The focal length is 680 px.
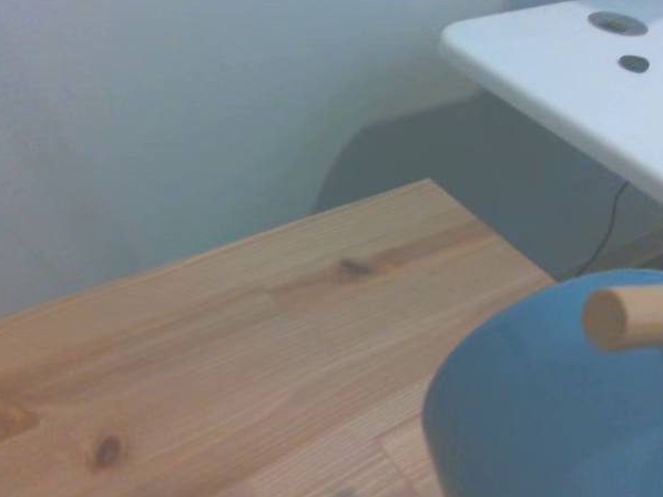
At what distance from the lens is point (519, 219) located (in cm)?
130.8

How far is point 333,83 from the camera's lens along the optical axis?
0.833 metres

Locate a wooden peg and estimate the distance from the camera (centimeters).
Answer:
(630,317), 11.3 centimeters

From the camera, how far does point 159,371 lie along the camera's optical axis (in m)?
0.383

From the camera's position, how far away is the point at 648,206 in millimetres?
1605

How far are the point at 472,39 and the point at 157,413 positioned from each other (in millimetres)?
561

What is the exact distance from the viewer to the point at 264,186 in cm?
87.5

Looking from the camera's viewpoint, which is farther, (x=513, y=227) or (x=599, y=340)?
(x=513, y=227)

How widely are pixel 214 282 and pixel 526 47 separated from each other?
488mm

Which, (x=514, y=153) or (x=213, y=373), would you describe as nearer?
(x=213, y=373)

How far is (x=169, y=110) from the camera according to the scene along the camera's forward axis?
2.376 feet

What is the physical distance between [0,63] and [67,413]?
0.379m

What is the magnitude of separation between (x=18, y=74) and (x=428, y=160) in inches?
23.59

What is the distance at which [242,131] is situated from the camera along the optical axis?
79.8 cm

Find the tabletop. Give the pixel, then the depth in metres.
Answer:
[213, 350], 0.398 metres

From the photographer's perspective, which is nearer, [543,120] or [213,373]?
[213,373]

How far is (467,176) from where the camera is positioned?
1120 mm

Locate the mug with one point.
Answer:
(546, 416)

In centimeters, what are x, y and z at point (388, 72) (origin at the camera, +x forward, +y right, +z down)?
(87.4, 7.3, -22.5)

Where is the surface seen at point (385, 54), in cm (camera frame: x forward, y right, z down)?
(85.2, 6.7, -24.1)
